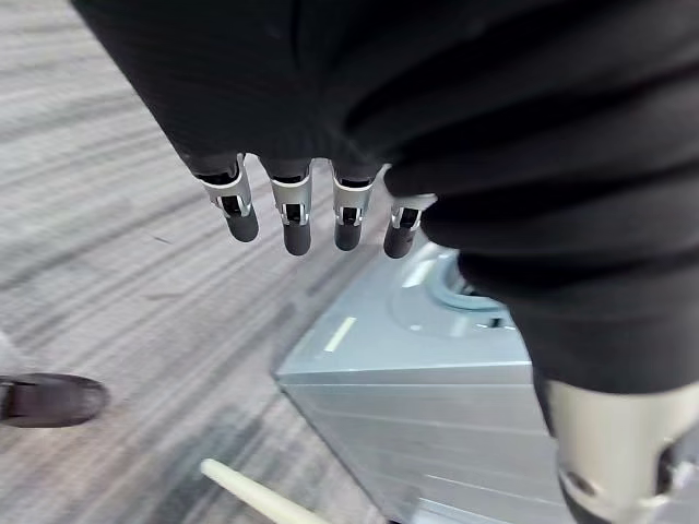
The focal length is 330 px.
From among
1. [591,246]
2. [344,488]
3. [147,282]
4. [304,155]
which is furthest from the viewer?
[344,488]

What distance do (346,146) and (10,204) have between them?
2.086 ft

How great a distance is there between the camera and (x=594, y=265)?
5.1cm

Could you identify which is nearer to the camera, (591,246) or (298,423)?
(591,246)

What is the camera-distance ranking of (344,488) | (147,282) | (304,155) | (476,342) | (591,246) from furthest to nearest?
(344,488) → (147,282) → (476,342) → (304,155) → (591,246)

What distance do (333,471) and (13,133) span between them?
0.826m

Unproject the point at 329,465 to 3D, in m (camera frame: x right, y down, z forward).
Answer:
(-0.068, 0.419, 0.731)

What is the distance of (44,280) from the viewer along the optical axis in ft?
1.562

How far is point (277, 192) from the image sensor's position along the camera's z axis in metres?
0.133

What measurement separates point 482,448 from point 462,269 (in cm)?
44.7

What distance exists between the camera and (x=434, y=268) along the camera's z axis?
611 millimetres

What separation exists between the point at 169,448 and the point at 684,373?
2.154 feet

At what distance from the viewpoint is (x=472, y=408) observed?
1.317 ft

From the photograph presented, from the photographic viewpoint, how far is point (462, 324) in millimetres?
431

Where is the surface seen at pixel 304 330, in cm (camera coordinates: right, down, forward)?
(-12.6, 12.6, 74.8)

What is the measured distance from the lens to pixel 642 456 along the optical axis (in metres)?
0.100

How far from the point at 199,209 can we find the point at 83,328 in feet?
0.894

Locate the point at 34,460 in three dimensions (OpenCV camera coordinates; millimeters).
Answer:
(-431, 245, 432)

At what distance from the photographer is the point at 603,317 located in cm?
5.5

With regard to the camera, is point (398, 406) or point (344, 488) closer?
point (398, 406)

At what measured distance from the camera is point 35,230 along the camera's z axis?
48.0 centimetres

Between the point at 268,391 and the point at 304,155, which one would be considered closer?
the point at 304,155

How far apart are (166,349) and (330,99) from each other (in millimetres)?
618
